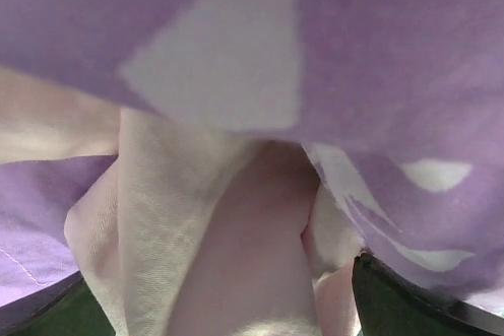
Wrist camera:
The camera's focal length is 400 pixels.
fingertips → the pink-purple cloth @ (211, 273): 0.05 m
